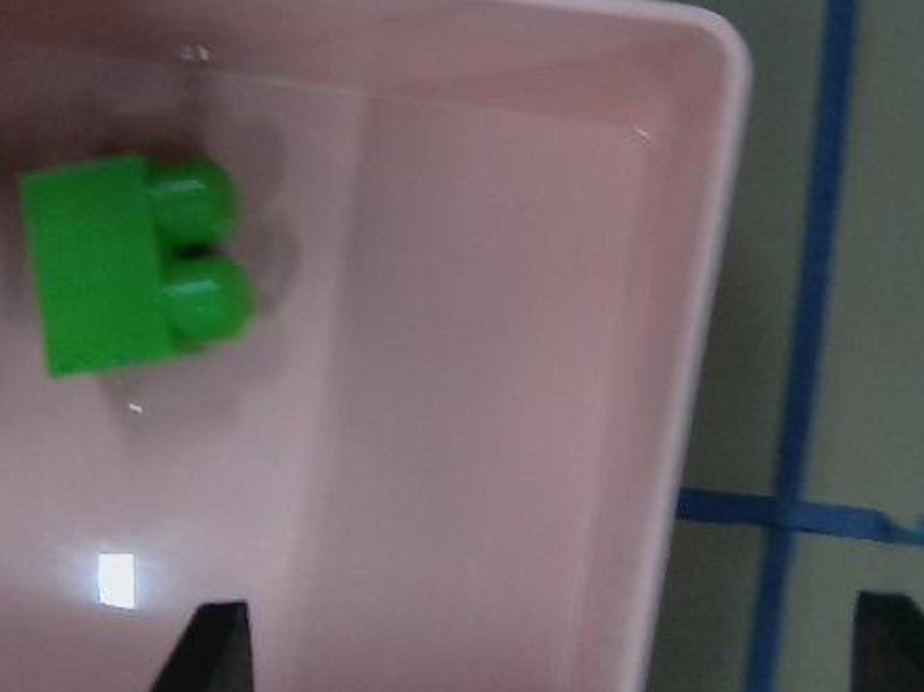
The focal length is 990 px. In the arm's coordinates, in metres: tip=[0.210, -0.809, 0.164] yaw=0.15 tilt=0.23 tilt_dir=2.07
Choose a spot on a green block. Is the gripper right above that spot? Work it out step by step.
Green block: at (132, 291)
Spot straight below the gripper: (554, 493)
Gap right in the image ≈ -0.122 m
Gap up in the image ≈ 0.066 m
Image right, in the arm's axes = (cos(yaw), sin(yaw)) = (cos(0.15), sin(0.15)) = (0.989, 0.149)
Image up, in the arm's axes = (-sin(yaw), cos(yaw)) = (-0.149, 0.989)
Move = gap right × image right + gap up × image up = -0.122 × (0.989, 0.149) + 0.066 × (-0.149, 0.989) = (-0.130, 0.047) m
Target = tip + move = (0.210, -0.809) + (-0.130, 0.047) = (0.080, -0.762) m
Distance to move = √((-0.130)² + 0.047²) = 0.138 m
Lined up (within 0.02 m)? 0.138 ≥ 0.02, so no
